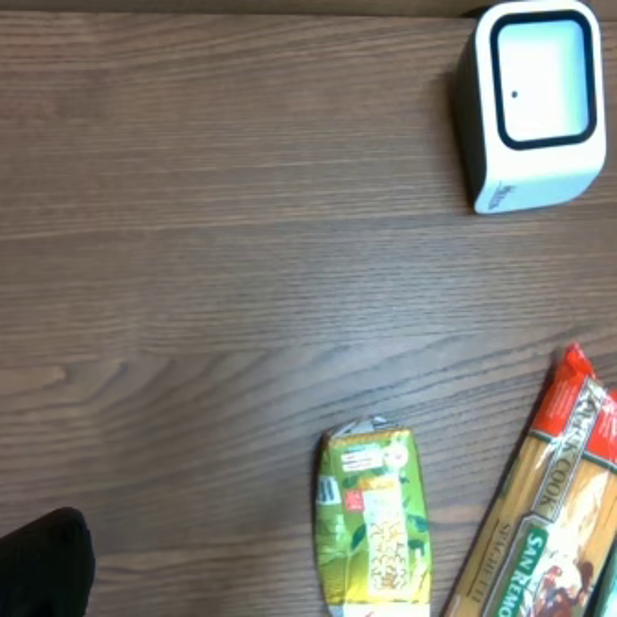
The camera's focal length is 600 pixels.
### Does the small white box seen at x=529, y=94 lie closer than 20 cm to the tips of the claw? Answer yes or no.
no

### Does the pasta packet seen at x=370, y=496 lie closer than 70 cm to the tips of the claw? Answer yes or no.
yes

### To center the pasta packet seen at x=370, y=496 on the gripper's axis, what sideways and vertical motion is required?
left 1.6 cm, down 18.4 cm

